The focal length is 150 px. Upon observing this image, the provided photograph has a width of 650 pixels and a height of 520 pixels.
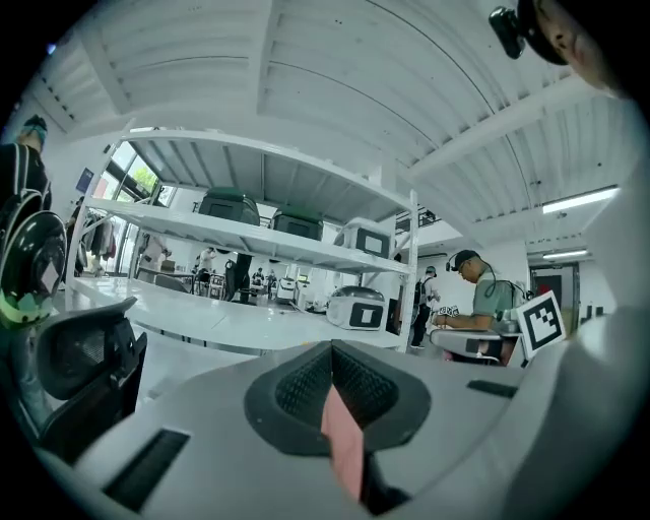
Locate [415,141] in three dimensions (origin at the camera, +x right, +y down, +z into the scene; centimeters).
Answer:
(96.4, -130.1, 127.8)

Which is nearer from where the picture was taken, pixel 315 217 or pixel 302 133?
pixel 315 217

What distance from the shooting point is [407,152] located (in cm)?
145.7

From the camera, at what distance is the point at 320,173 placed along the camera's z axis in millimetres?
762

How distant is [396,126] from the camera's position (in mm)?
1174

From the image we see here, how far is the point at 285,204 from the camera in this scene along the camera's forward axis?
1170 mm

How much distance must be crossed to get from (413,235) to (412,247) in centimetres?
8.2

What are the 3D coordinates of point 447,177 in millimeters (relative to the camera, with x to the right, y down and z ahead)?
(1603, -1120, 1583)

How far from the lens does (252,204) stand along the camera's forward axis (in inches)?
30.18

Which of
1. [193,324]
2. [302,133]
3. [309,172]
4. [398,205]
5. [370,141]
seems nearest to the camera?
[193,324]

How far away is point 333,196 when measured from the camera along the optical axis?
3.215 feet

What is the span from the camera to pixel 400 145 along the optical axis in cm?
139.2

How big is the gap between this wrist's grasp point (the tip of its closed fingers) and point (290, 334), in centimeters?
60.4

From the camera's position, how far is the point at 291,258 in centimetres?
117.5

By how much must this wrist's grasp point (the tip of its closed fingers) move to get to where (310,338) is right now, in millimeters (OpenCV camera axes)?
(-82, 284, 507)

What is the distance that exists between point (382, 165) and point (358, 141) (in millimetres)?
392

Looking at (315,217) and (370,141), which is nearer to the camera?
(315,217)

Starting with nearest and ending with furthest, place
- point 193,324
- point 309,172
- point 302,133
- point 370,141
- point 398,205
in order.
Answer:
1. point 193,324
2. point 309,172
3. point 398,205
4. point 302,133
5. point 370,141

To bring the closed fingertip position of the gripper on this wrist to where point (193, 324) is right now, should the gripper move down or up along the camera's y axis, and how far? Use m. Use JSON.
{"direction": "down", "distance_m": 0.193}

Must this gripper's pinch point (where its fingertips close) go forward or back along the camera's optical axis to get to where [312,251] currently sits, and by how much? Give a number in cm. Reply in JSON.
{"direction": "forward", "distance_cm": 54.5}

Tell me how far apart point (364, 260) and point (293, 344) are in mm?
495

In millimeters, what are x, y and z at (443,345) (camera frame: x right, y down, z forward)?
(169, 124, 175)

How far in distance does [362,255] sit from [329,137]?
1.430 m

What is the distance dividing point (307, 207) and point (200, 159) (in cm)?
82.2

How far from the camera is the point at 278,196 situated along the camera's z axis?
3.483ft

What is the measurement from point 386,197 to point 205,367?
4.968 ft

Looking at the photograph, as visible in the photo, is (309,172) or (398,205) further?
(398,205)
